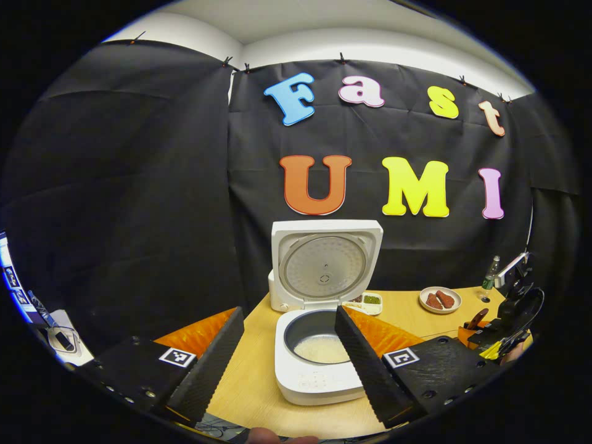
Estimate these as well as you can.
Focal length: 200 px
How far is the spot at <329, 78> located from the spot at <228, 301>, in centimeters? 134 cm.
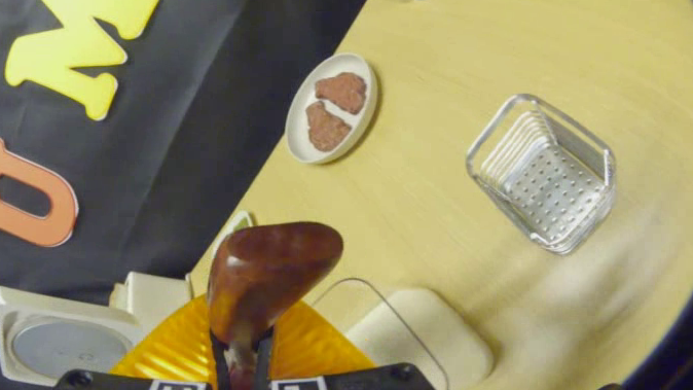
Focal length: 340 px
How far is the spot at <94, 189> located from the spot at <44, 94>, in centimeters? 29 cm.
